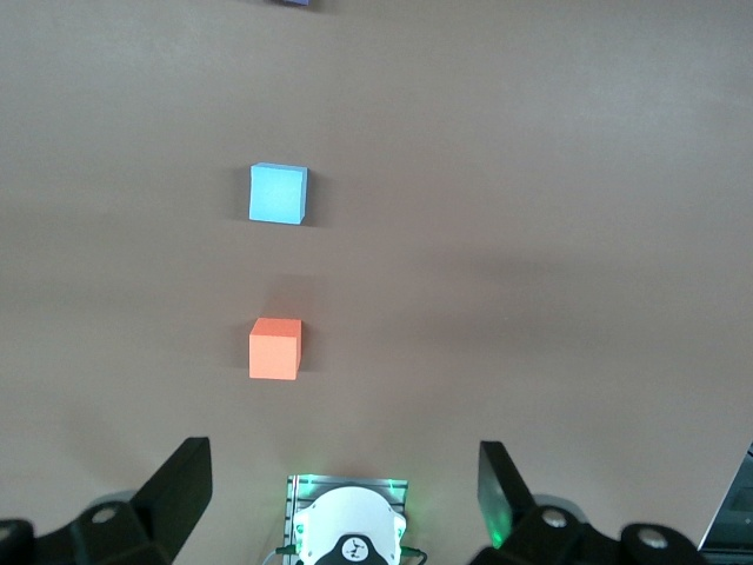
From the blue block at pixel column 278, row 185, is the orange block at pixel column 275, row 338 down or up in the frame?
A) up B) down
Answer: B
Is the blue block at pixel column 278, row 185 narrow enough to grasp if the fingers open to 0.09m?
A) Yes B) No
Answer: A
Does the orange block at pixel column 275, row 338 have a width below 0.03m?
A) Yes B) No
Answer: B
